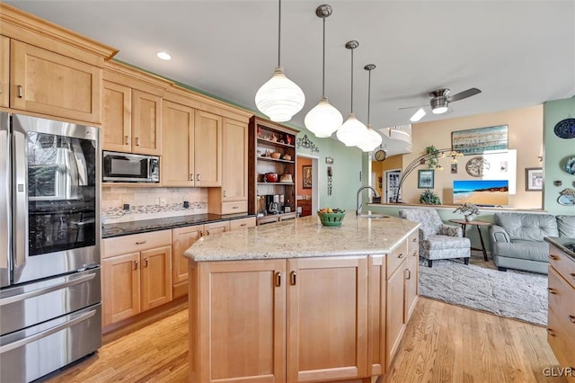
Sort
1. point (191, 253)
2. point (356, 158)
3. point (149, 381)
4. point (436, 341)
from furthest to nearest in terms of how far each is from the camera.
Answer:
point (356, 158) → point (436, 341) → point (149, 381) → point (191, 253)

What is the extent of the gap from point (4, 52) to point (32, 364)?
6.41ft

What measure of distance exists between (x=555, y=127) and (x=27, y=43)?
630 cm

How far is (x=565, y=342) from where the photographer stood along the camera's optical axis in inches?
60.2

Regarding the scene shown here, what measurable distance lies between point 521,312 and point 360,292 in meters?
2.26

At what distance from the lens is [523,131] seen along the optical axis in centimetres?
700

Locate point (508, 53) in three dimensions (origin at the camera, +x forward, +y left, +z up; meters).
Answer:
(2.54, -2.16, 1.35)

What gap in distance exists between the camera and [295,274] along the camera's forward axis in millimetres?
1473

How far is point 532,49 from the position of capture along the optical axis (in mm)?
2473

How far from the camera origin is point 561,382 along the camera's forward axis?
168 cm

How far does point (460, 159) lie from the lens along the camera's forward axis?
25.4 ft

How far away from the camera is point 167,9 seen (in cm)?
191

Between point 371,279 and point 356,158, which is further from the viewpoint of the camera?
point 356,158

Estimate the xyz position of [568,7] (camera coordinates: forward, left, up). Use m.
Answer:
(1.89, -2.05, 1.34)

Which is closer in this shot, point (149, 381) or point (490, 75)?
point (149, 381)

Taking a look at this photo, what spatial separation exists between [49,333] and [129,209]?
1.38 m

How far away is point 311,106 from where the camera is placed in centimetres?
420

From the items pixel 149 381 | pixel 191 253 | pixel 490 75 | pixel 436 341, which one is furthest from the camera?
pixel 490 75

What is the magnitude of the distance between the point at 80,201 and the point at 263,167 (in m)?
2.89

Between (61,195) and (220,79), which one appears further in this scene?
(220,79)

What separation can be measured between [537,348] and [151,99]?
4.06 m

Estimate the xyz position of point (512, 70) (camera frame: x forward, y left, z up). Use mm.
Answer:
(2914, -2531, 1359)

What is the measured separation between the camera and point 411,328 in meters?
2.33
